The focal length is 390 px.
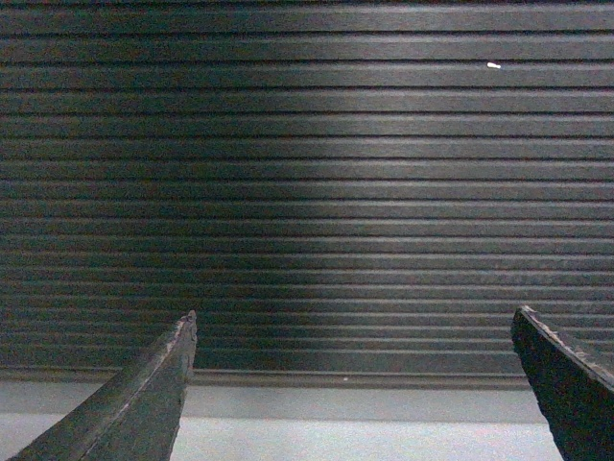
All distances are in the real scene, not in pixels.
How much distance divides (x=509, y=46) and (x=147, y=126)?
34.0 centimetres

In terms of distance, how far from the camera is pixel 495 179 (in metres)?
0.394

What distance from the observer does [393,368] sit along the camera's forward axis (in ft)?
1.679

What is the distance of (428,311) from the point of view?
0.481 metres

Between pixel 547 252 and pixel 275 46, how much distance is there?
0.367 meters

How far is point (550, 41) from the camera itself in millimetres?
332

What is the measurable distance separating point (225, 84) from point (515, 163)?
0.292 meters

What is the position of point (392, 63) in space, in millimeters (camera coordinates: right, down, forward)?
(69, -155, 340)

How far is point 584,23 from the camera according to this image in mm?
327

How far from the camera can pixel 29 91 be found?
361mm

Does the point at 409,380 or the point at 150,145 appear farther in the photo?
the point at 409,380

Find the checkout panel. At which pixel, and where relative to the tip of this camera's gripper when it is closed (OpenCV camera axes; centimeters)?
(307, 183), offset (-1.6, -7.9, 29.7)

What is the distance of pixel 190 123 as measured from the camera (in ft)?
1.208

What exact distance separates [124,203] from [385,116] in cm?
28.6

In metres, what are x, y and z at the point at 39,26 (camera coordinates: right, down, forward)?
(-0.241, -0.186, 0.337)

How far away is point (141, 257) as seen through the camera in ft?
1.468

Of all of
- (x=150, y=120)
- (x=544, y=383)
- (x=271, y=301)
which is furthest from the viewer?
(x=271, y=301)

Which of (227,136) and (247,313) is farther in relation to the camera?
(247,313)
